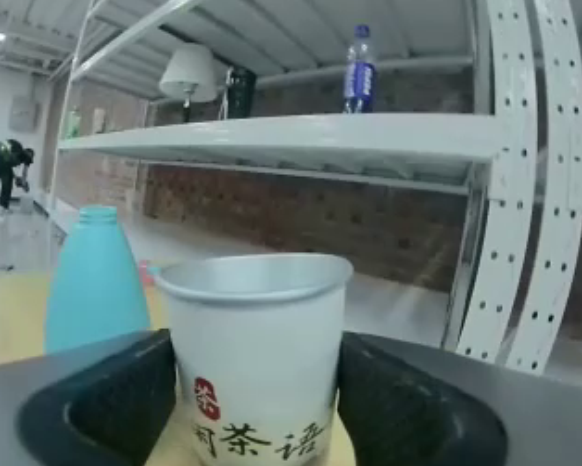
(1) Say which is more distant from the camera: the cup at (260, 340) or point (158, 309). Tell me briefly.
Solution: My answer is point (158, 309).
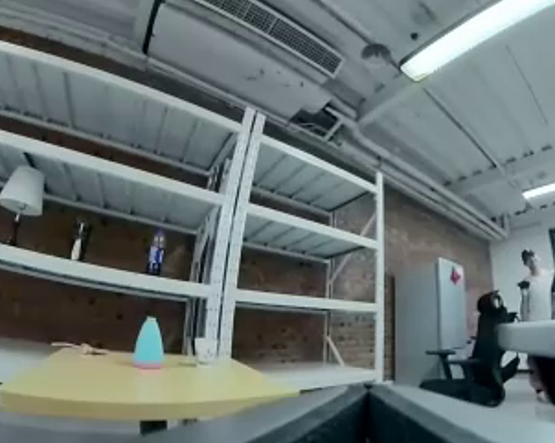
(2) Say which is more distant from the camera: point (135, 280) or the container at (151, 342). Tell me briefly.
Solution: My answer is point (135, 280).
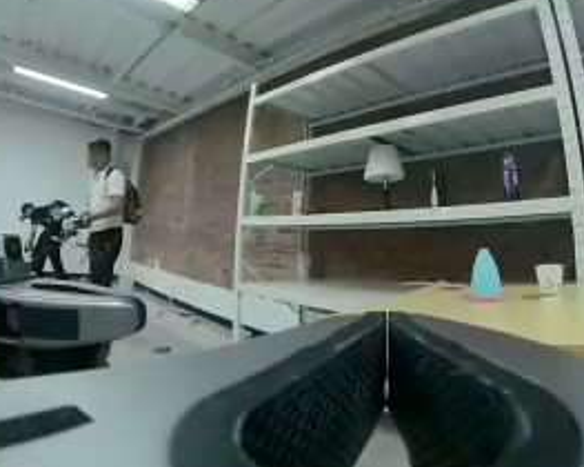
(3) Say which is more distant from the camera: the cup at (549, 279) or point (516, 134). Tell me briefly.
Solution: My answer is point (516, 134).
